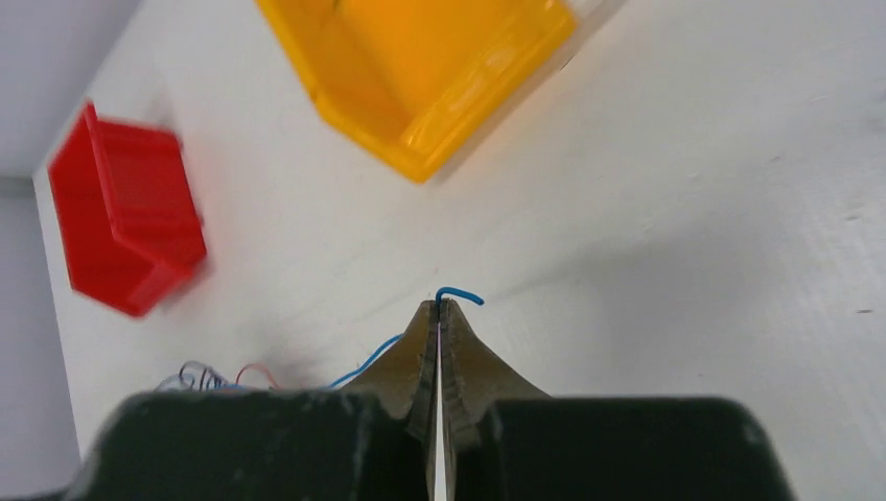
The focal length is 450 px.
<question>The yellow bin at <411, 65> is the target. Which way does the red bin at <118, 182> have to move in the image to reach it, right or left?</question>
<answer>right</answer>
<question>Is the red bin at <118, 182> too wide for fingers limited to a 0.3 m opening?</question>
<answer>nope</answer>
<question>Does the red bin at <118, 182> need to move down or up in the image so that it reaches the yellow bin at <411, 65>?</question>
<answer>up</answer>
